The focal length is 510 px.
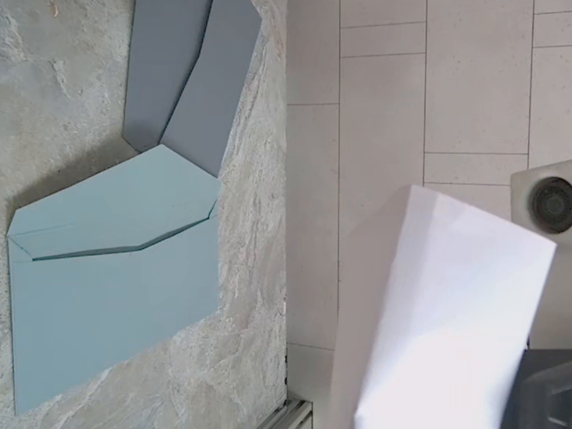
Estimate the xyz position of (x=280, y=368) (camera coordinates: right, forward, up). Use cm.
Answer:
(-0.2, 69.3, -18.7)

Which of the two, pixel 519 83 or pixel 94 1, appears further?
pixel 519 83

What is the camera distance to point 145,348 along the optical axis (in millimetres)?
464

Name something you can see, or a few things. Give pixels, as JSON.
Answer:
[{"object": "sheet", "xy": [450, 352]}]

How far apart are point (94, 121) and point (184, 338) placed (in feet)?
0.698

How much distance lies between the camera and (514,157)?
1.987ft

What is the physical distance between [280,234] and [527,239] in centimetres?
55.4

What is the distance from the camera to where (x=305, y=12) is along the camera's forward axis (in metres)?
0.702

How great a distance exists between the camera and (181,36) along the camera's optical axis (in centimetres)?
46.7

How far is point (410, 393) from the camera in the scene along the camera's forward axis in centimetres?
10.8

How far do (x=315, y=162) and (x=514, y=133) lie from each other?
27.3 cm

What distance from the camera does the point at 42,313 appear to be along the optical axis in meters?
0.373

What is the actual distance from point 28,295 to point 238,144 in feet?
0.851

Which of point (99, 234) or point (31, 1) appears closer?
point (31, 1)

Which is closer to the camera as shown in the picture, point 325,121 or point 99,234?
point 99,234

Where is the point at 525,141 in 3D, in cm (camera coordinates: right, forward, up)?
(29.8, 59.7, 8.4)

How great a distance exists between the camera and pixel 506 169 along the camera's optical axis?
61.2 cm

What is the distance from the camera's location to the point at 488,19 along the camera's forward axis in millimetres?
594
